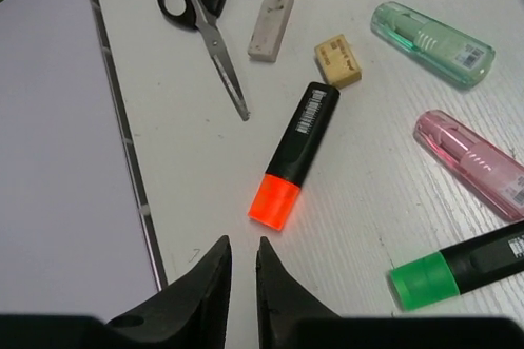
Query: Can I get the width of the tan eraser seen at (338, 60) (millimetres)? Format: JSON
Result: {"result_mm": 24}
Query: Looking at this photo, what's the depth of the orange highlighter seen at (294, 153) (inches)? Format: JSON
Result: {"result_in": 11.0}
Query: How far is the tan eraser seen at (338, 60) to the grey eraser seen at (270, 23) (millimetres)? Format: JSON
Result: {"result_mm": 64}
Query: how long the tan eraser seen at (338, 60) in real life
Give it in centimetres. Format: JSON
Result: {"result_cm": 3.6}
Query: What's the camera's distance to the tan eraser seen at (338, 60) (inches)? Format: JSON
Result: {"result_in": 11.1}
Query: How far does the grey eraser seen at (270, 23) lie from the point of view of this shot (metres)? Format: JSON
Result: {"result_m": 0.308}
